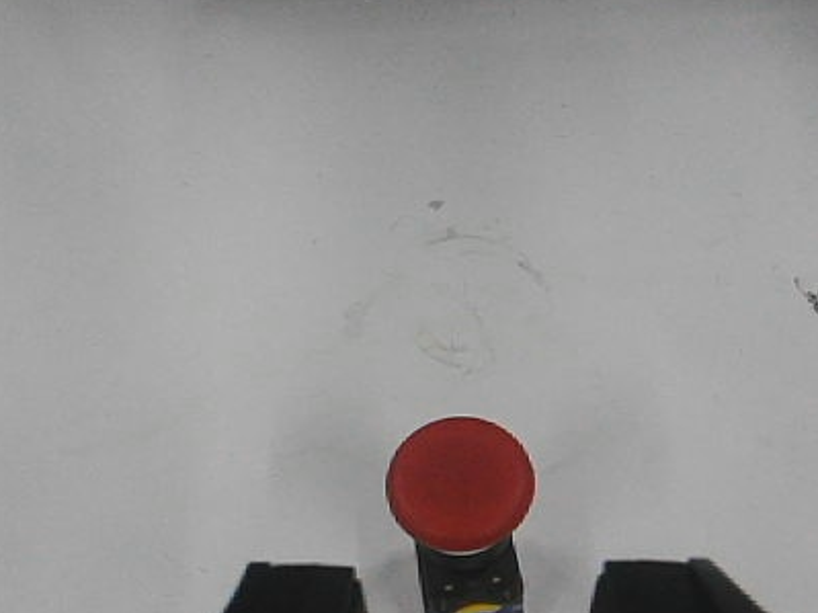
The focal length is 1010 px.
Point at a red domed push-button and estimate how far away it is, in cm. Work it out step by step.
Location: (460, 474)
Edges: (388, 484), (534, 484)
Size in the image = 534 - 388 = 146 px
Actual size ≈ 3.8 cm
Depth = focal length * actual size / size in the image = 1010 * 3.8 / 146 = 26.3 cm
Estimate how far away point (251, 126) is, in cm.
44.7
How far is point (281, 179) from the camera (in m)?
0.428
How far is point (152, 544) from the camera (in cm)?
33.7
